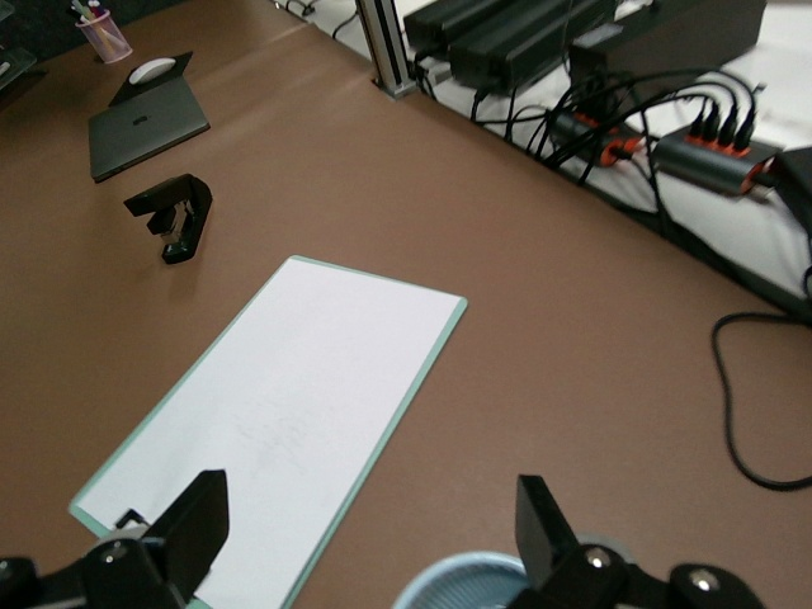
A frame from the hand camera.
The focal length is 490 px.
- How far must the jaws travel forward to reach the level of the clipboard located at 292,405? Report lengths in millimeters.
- 243 millimeters
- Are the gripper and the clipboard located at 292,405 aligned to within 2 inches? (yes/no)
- no
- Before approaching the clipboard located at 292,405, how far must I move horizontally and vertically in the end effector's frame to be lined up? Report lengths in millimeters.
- 84 millimeters left; 51 millimeters down
